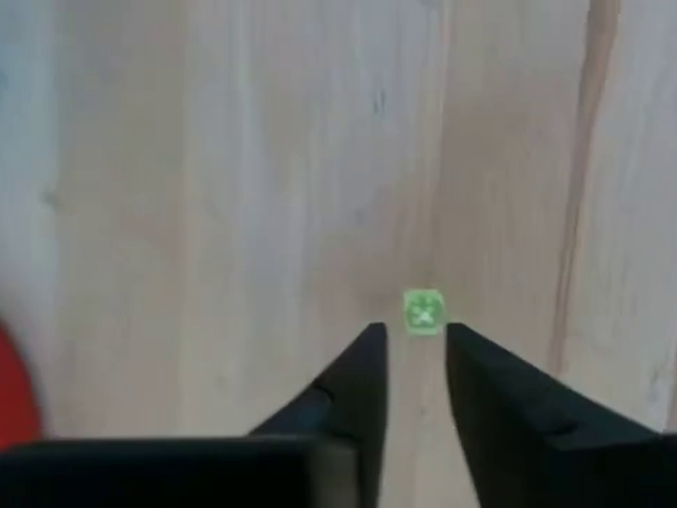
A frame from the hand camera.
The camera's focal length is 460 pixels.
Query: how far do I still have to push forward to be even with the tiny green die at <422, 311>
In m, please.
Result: About 0.055 m
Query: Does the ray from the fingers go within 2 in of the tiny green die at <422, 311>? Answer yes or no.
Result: Yes
